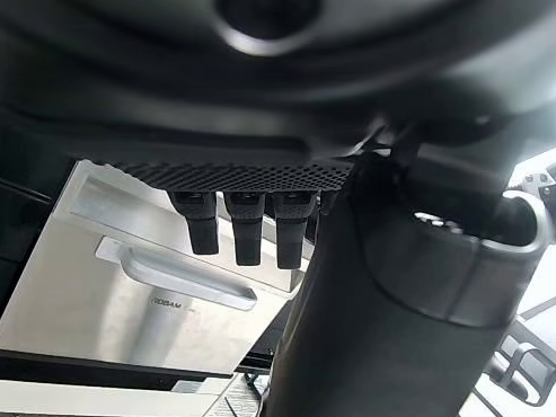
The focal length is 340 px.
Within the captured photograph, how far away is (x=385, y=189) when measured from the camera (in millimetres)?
62

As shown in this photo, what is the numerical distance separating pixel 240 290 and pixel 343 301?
0.976 ft

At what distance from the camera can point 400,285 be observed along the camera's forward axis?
0.059 m

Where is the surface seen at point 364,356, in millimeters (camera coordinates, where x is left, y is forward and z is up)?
(-17, 63, -29)

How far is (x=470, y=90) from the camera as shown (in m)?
0.053

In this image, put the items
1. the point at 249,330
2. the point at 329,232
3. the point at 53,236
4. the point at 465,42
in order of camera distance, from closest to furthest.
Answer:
the point at 465,42 → the point at 329,232 → the point at 53,236 → the point at 249,330

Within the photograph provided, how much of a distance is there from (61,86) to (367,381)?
7.3 centimetres

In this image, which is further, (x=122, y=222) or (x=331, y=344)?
(x=122, y=222)

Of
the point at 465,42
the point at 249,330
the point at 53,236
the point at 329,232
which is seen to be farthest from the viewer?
the point at 249,330

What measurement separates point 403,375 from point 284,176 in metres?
0.054

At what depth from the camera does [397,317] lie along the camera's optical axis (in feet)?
0.198

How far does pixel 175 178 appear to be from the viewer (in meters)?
0.091

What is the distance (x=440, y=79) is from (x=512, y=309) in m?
0.043

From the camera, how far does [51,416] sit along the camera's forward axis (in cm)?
60.1

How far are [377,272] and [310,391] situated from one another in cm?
3.0

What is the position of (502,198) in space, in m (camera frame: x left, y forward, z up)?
(-0.041, 0.062, 0.002)

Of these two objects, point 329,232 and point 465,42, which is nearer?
point 465,42

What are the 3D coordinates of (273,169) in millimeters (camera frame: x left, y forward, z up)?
(1, 87, 10)

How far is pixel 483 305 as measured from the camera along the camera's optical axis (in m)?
0.057

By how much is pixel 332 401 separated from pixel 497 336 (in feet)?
0.112

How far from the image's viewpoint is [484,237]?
0.060 metres

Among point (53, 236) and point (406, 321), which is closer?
point (406, 321)

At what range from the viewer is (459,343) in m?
0.060
